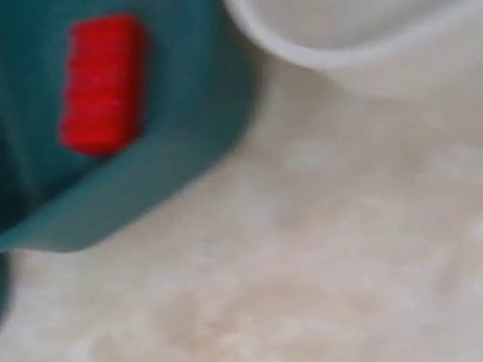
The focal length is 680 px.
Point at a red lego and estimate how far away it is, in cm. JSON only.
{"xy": [102, 97], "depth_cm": 32.0}
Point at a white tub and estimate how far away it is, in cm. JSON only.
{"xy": [394, 2], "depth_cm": 28.2}
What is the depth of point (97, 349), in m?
0.33
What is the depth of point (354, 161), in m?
0.28
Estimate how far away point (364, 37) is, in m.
0.29
